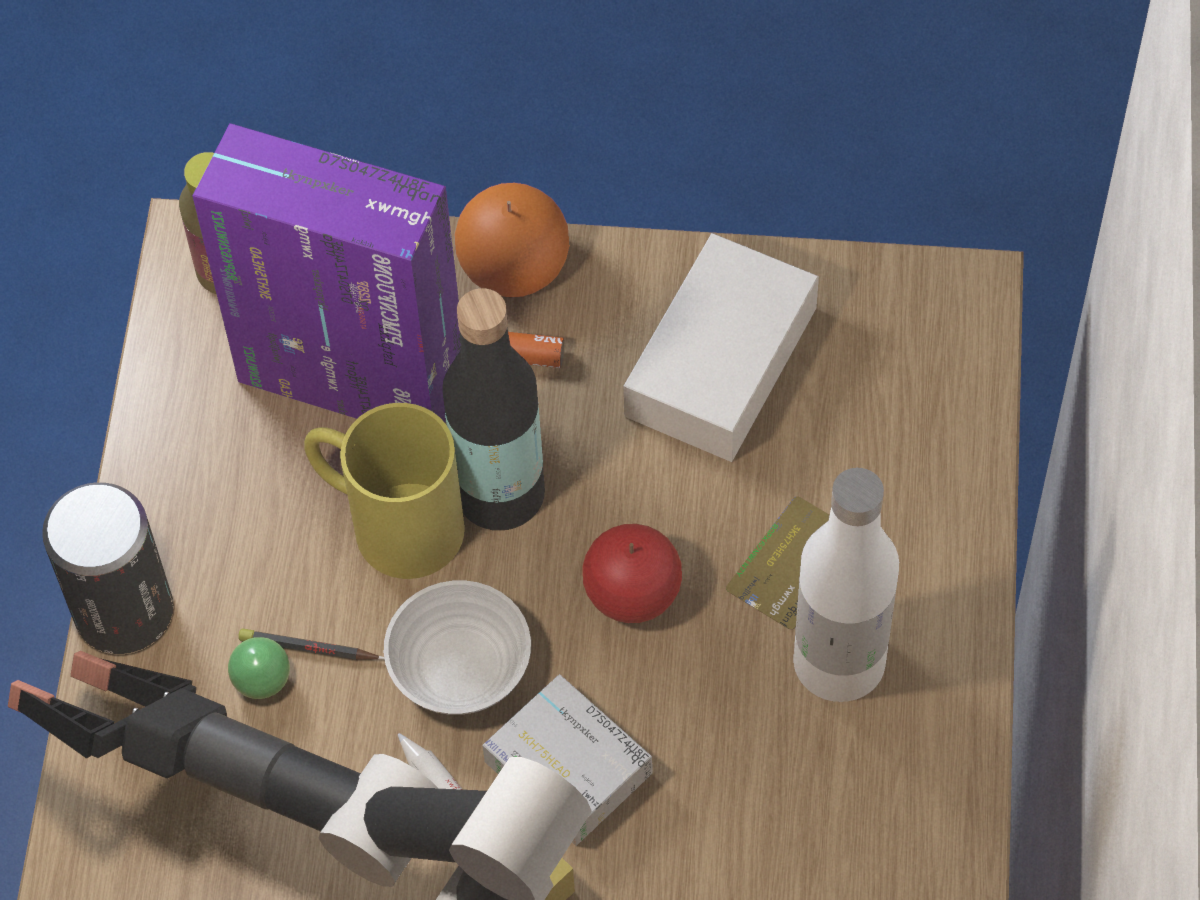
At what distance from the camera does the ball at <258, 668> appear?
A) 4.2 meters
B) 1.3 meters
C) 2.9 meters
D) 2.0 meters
D
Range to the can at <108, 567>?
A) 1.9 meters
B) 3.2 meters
A
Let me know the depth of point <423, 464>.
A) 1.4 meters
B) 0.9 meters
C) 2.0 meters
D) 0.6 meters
C
